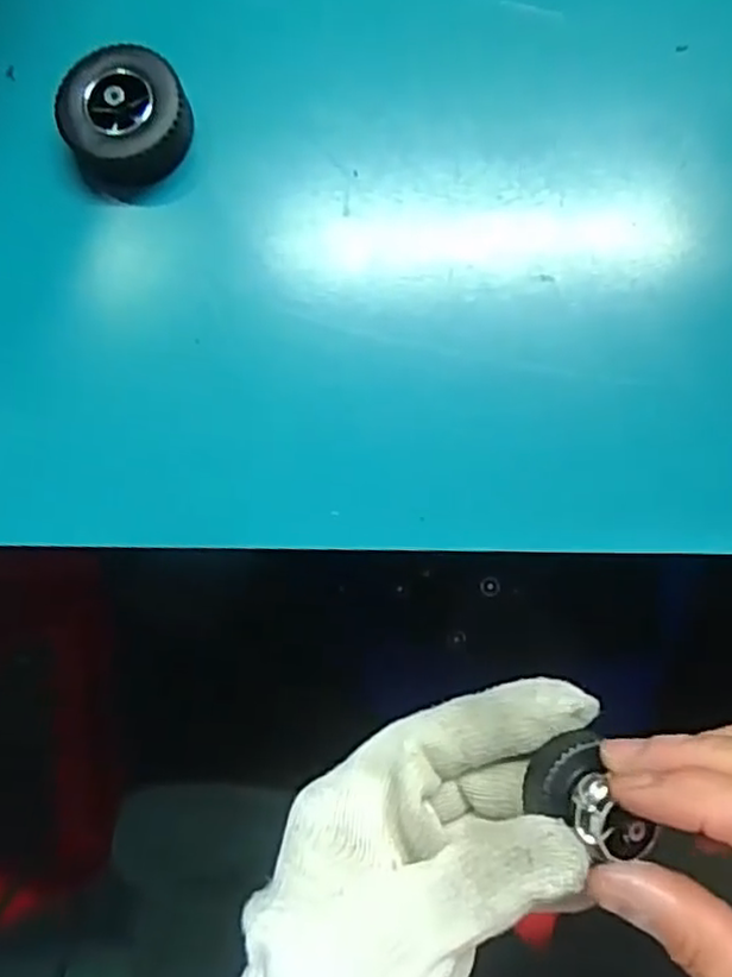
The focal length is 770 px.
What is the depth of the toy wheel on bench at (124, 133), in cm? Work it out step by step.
Edges: (91, 52), (158, 184)
True size ≈ 4.6 cm
Size in pixels = √((158 − 91)² + (184 − 52)²) = 148 px
Distance from the camera = focal length × true size ÷ size in pixels = 770 × 4.6 ÷ 148 = 23.9 cm
